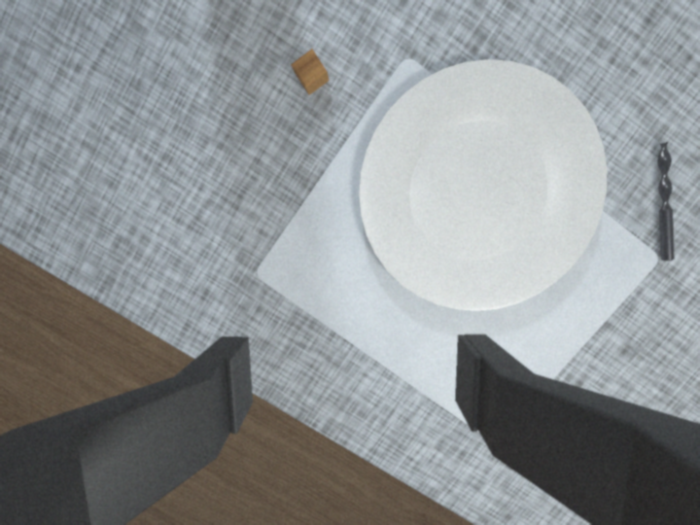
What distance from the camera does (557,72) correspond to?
327mm

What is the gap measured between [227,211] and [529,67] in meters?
0.32

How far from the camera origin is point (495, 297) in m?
0.35

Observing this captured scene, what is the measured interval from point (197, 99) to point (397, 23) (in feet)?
0.68

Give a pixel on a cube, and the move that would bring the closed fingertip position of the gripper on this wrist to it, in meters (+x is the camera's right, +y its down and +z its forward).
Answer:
(310,71), offset (-0.037, -0.207, 0.199)

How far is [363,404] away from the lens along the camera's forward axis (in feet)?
1.27

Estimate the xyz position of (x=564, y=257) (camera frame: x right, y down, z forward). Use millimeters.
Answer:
(214, -5, 340)

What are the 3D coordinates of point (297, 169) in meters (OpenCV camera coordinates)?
(-0.053, -0.094, 0.346)

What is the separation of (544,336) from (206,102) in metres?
0.43

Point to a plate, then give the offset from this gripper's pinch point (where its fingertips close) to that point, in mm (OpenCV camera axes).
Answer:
[483, 185], offset (132, -111, 230)

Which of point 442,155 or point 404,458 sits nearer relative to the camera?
point 442,155

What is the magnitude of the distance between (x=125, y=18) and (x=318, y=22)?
0.18m

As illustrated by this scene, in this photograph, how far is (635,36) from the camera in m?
0.32

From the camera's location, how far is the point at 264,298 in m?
0.37

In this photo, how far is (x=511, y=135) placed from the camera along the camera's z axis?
331mm

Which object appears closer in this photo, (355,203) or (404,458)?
(355,203)

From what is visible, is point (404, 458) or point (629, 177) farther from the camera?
point (404, 458)

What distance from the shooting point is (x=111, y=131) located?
34.3cm

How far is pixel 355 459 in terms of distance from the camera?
137.9 cm
